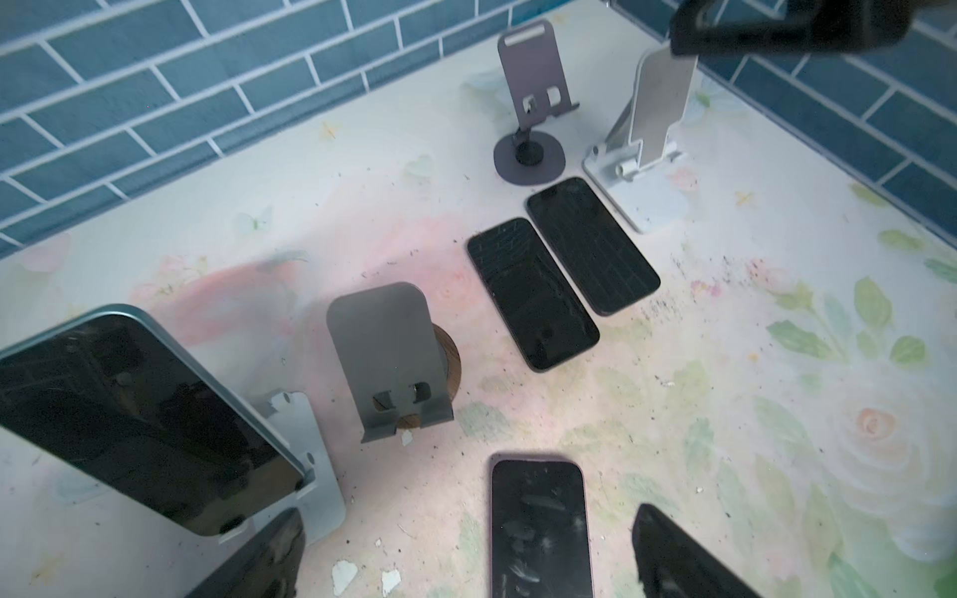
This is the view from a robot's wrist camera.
Operator: the phone stand at <626, 165> less than 20 cm from the end effector fingertips
Answer yes or no.
Robot: no
